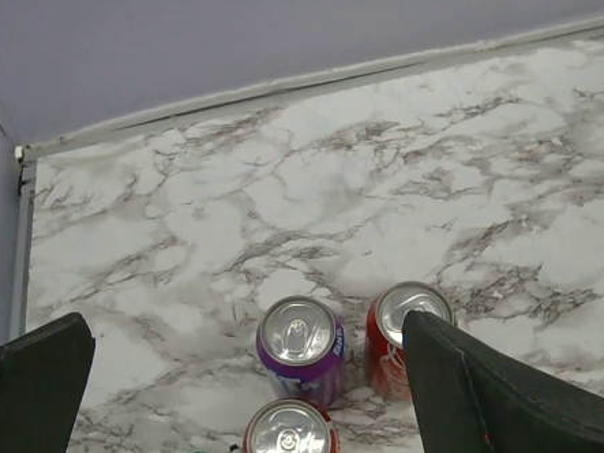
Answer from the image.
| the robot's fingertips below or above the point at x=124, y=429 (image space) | above |
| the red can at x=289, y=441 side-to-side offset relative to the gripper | 1.9 cm to the right |
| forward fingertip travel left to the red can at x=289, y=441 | 4.7 cm |
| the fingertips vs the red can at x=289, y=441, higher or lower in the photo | higher |
